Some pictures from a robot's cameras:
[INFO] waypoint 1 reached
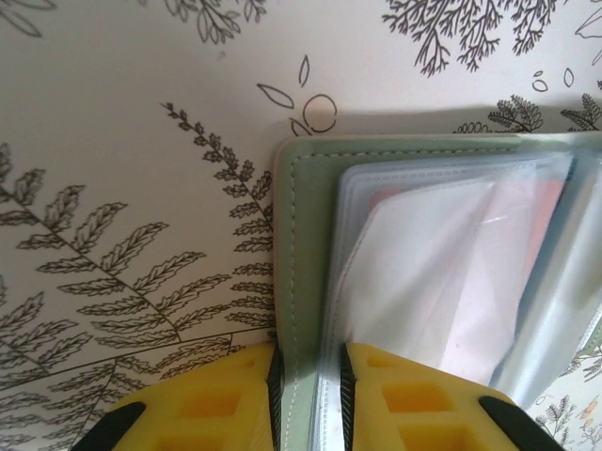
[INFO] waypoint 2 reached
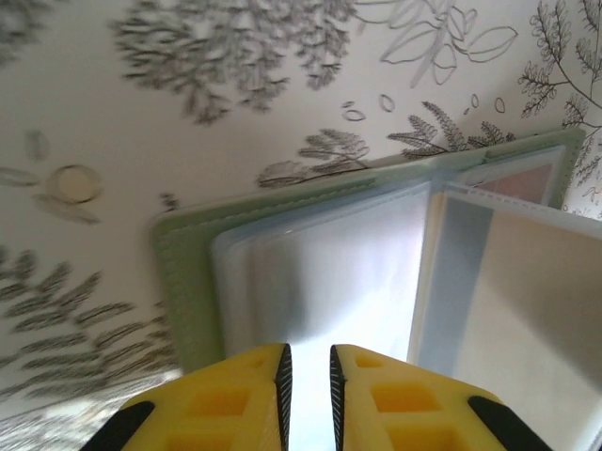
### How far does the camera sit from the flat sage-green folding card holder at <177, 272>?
3.2 inches

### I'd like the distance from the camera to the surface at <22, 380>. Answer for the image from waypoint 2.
3.0 inches

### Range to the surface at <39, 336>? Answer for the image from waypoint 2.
2.9 inches

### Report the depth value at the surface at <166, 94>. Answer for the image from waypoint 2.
2.6 inches

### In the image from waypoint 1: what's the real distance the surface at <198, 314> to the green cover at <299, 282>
0.9 inches

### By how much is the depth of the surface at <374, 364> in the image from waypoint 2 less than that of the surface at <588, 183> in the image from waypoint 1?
1.3 inches

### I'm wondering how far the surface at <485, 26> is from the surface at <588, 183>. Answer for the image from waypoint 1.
2.5 inches

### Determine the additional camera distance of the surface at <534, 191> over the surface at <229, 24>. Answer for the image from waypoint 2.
3.0 inches

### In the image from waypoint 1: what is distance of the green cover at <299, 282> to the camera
3.3 inches

